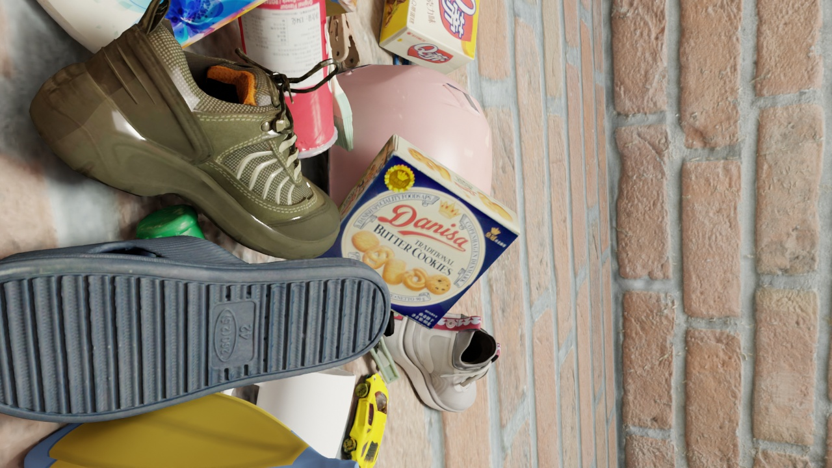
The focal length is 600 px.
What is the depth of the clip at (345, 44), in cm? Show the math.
Opposite edges: (334, 15), (349, 68)
Actual size parallel to the image plane ≈ 5.9 cm
Size in the image = √((349 − 334)² + (68 − 15)²) = 55 px
Distance = focal length × actual size ÷ size in the image = 600 × 5.9 ÷ 55 = 64.4 cm
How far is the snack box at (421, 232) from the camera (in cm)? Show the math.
Opposite edges: (356, 183), (480, 276)
Actual size parallel to the image plane ≈ 14.8 cm
Size in the image = √((480 − 356)² + (276 − 183)²) = 155 px
Distance = focal length × actual size ÷ size in the image = 600 × 14.8 ÷ 155 = 57.3 cm
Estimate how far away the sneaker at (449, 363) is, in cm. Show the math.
Opposite edges: (387, 347), (499, 347)
Actual size parallel to the image plane ≈ 14.9 cm
Size in the image = 499 − 387 = 112 px
Distance = focal length × actual size ÷ size in the image = 600 × 14.9 ÷ 112 = 79.8 cm
